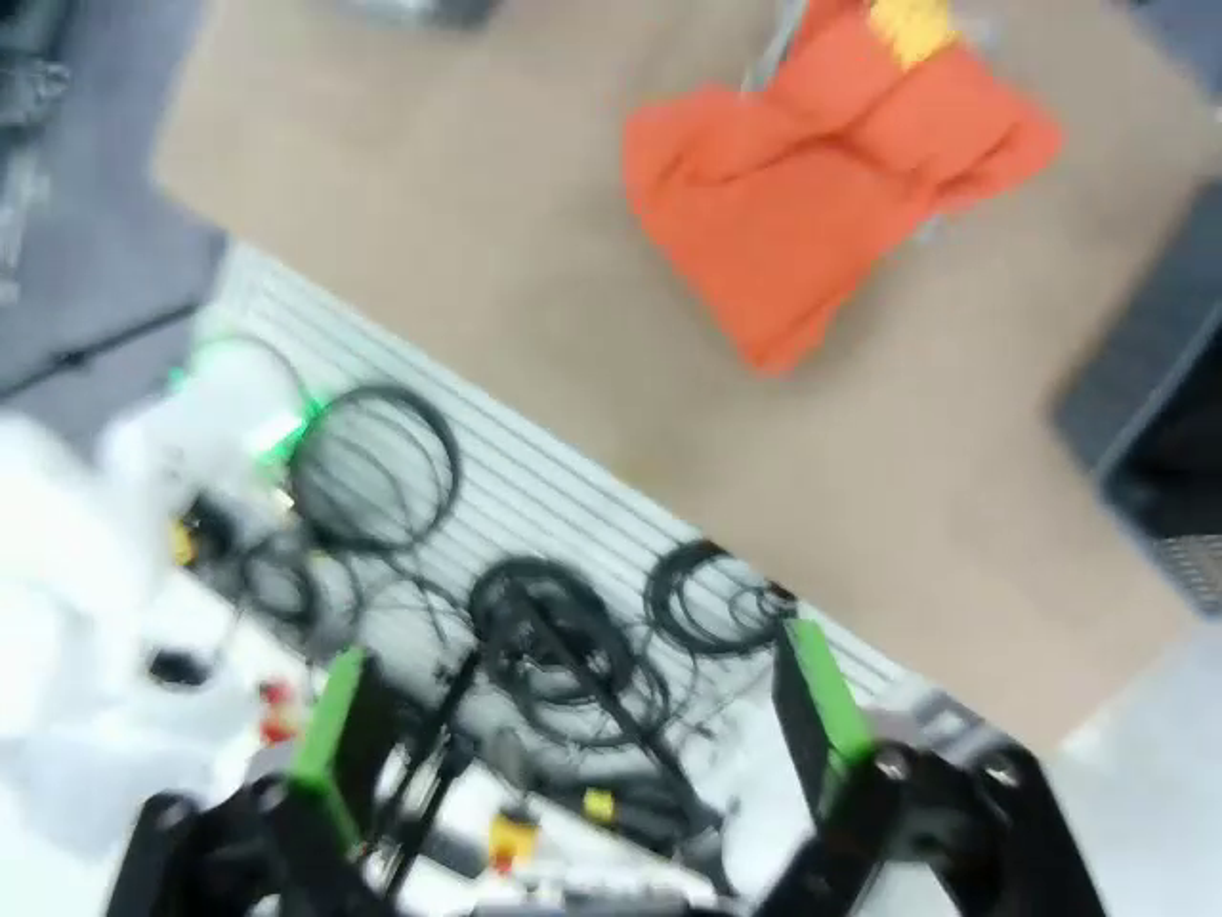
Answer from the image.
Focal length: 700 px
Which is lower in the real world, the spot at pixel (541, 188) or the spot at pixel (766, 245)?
the spot at pixel (541, 188)
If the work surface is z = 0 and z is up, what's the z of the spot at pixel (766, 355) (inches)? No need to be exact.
1 in
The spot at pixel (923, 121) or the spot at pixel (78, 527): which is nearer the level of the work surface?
the spot at pixel (923, 121)
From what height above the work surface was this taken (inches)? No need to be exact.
21 in
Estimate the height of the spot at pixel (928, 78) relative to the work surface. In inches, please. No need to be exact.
4 in
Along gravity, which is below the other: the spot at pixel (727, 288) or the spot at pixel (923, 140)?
the spot at pixel (727, 288)
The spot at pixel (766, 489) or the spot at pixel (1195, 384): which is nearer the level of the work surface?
the spot at pixel (766, 489)
